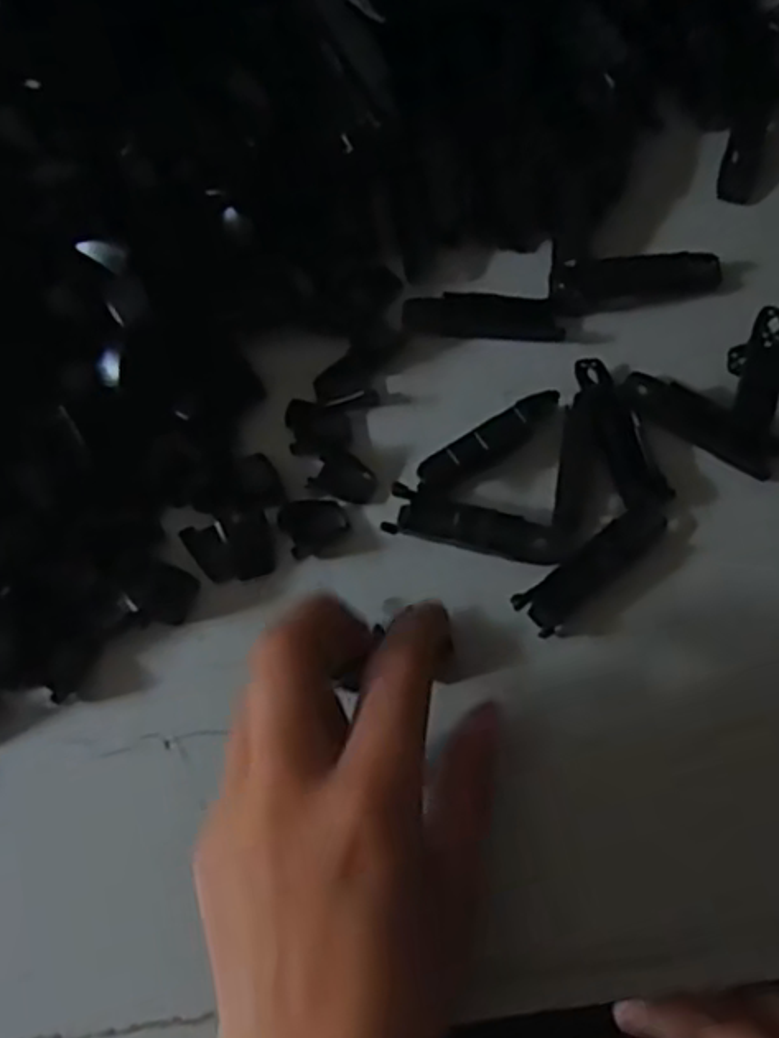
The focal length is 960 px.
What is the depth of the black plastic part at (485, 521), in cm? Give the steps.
Endpoints: (398, 510), (566, 555)
Physical size ≈ 6.4 cm
Size in the image = √((566 − 398)² + (555 − 510)²) = 174 px
Depth = focal length × physical size ÷ size in the image = 960 × 6.4 ÷ 174 = 35.3 cm
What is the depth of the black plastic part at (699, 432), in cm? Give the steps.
Endpoints: (623, 383), (770, 460)
Physical size ≈ 6.4 cm
Size in the image = √((770 − 623)² + (460 − 383)²) = 166 px
Depth = focal length × physical size ÷ size in the image = 960 × 6.4 ÷ 166 = 37.0 cm
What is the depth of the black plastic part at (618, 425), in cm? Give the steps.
Endpoints: (578, 360), (653, 505)
Physical size ≈ 6.2 cm
Size in the image = √((653 − 578)² + (505 − 360)²) = 163 px
Depth = focal length × physical size ÷ size in the image = 960 × 6.2 ÷ 163 = 36.5 cm
